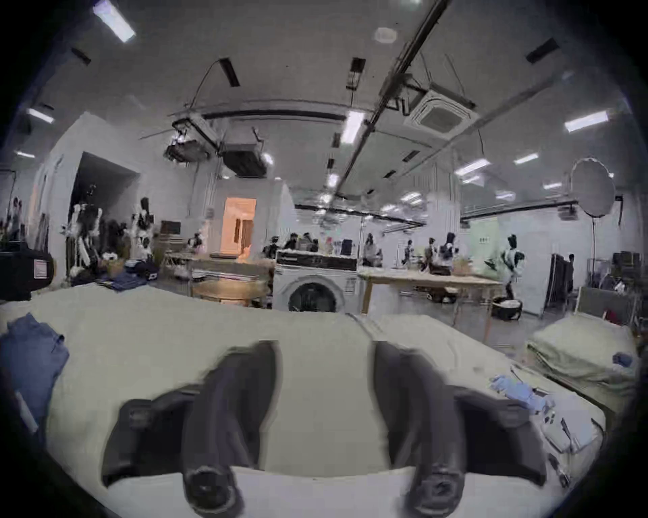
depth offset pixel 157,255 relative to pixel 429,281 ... 1.92 meters.
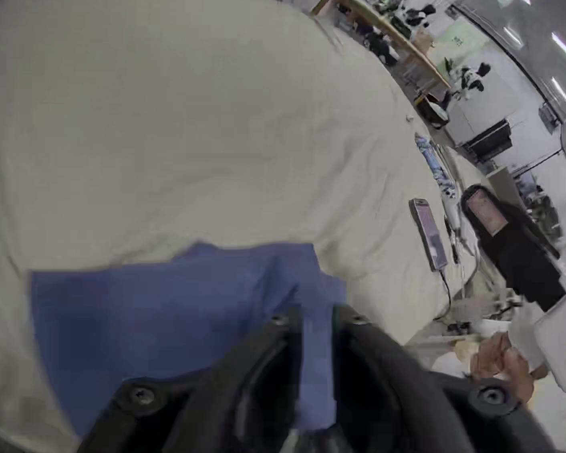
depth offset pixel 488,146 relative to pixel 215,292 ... 3.74 meters.
